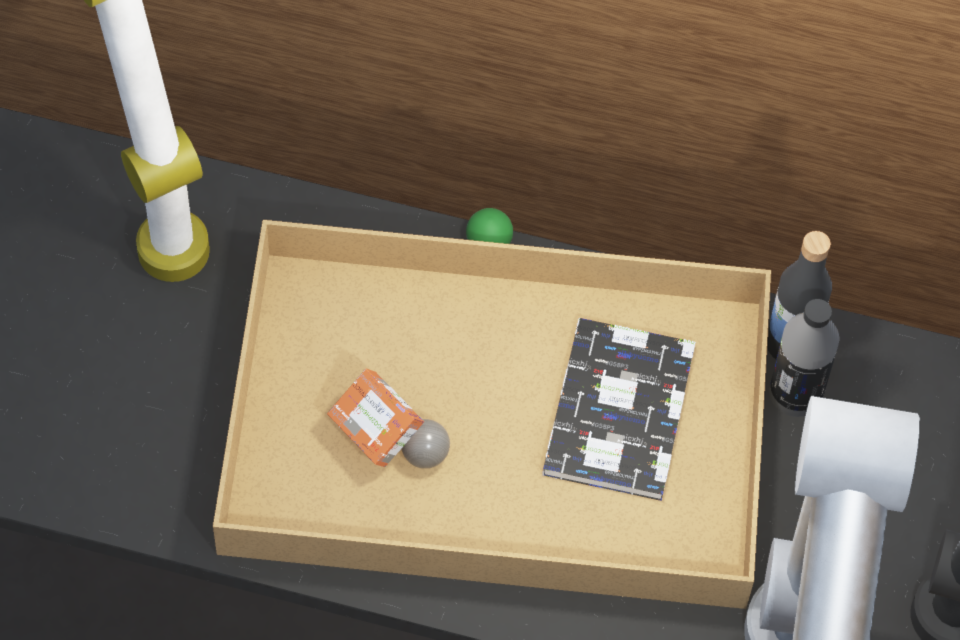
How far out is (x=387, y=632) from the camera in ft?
13.042

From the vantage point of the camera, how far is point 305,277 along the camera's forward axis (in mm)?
3288

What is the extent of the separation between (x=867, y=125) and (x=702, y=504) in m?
0.675

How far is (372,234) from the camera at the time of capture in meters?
3.236

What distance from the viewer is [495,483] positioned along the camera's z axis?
3.161 metres

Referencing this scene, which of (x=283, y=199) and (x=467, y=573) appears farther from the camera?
(x=283, y=199)

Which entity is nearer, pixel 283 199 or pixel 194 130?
pixel 283 199

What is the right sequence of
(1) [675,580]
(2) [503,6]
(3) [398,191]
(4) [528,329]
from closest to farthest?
(1) [675,580]
(4) [528,329]
(2) [503,6]
(3) [398,191]

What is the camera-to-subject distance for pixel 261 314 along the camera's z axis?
3.262 meters

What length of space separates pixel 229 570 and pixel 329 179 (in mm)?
1065

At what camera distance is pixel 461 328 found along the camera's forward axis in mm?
3259

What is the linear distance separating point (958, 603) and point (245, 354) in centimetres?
84.9

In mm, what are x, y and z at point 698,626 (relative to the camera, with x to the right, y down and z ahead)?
(245, 343, 3084)

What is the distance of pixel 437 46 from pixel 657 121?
31.2cm

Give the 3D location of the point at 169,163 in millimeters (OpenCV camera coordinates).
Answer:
(-350, -176, 3102)

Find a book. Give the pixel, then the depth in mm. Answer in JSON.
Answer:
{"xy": [619, 409], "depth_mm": 3193}

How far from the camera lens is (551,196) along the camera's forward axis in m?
3.926

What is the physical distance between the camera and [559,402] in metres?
3.196
